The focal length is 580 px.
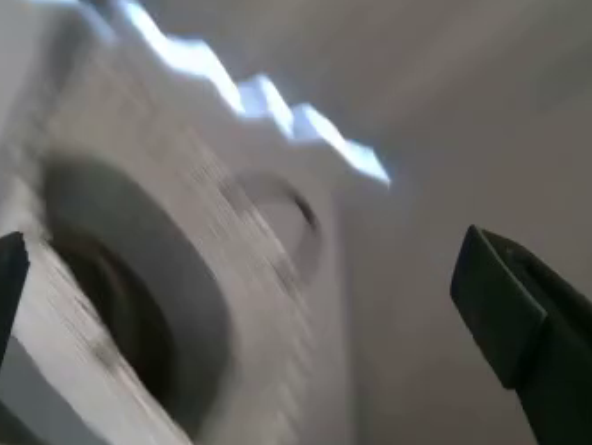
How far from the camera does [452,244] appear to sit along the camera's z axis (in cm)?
139.9

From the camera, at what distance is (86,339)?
55.2 cm

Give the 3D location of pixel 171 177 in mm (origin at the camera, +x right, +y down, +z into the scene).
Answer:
(-181, -66, 824)

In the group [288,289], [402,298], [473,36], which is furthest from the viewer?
[402,298]

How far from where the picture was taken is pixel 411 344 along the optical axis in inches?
53.73

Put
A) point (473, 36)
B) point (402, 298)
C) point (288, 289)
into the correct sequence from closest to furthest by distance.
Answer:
point (288, 289)
point (473, 36)
point (402, 298)

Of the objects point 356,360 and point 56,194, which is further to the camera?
point 356,360

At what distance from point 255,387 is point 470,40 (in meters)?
0.78

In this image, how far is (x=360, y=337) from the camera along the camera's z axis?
148.0cm

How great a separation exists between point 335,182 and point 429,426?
0.64 metres

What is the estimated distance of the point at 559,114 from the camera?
1.35 meters

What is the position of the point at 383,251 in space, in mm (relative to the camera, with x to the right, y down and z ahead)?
(218, 78, 1549)

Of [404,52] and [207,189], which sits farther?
[404,52]

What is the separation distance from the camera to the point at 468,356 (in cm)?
124.9

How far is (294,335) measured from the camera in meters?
0.75

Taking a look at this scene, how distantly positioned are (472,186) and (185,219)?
0.82 m

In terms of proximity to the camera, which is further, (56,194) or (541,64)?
(541,64)

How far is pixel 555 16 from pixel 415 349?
0.71m

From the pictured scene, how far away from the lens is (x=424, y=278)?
1420mm

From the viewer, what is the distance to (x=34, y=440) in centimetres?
73.0

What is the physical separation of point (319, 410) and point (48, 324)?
85.2 centimetres

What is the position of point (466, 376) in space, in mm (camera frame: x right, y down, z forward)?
(345, 318, 1235)

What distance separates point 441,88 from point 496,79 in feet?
0.35
